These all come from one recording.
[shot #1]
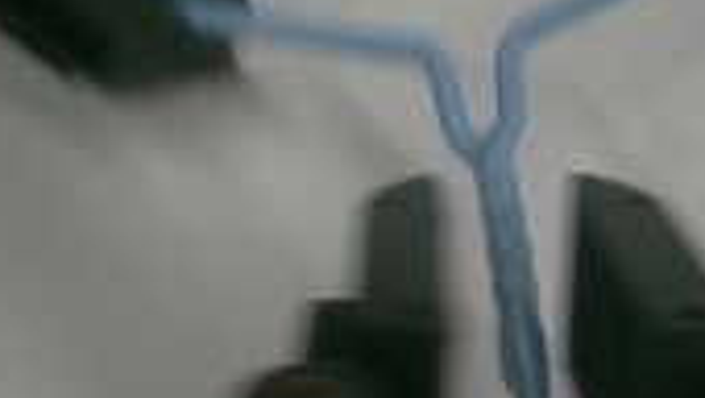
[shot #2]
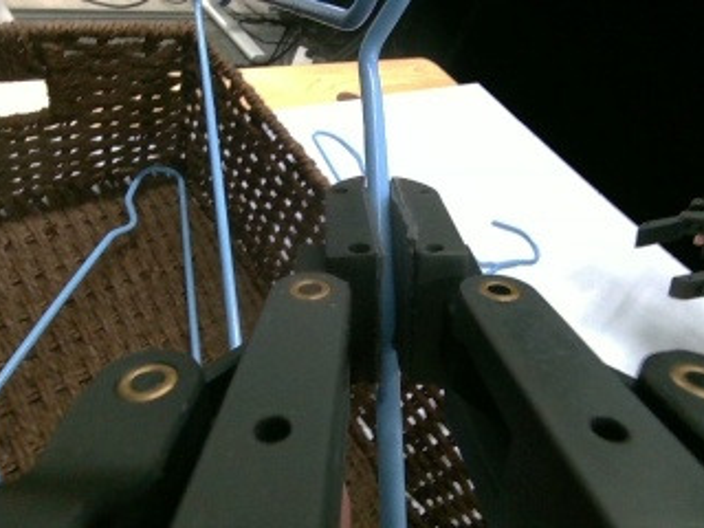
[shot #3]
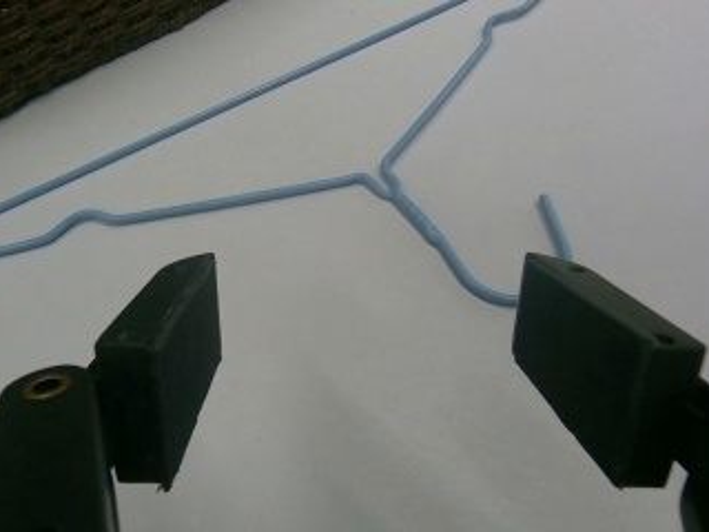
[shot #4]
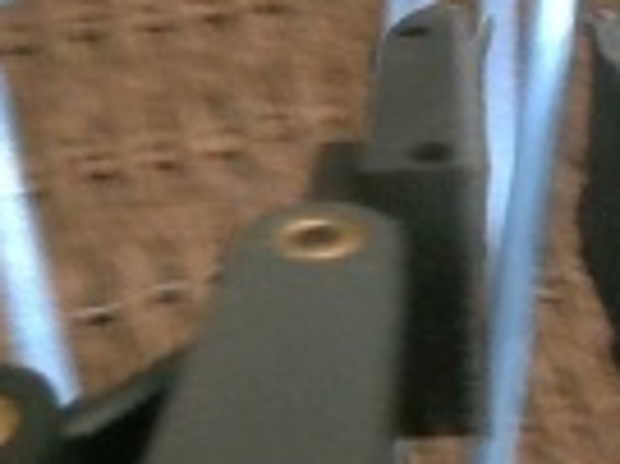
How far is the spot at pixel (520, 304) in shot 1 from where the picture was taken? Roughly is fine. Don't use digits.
Six inches
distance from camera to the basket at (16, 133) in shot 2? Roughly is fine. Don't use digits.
Eleven inches
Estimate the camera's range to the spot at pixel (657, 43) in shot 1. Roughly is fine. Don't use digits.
Seven inches
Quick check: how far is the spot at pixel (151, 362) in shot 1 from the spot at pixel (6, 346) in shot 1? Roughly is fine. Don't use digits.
One inch
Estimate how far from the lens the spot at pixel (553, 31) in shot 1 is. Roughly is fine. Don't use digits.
Seven inches
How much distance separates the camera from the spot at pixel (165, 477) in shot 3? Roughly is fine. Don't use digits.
Three inches
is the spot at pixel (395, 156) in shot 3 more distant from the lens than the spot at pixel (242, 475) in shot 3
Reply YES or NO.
YES
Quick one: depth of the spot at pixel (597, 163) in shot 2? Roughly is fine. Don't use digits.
Forty-one inches
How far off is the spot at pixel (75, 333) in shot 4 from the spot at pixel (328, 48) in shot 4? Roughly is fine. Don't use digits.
Three inches
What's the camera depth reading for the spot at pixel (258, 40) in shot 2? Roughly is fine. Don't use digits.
Seventy-eight inches
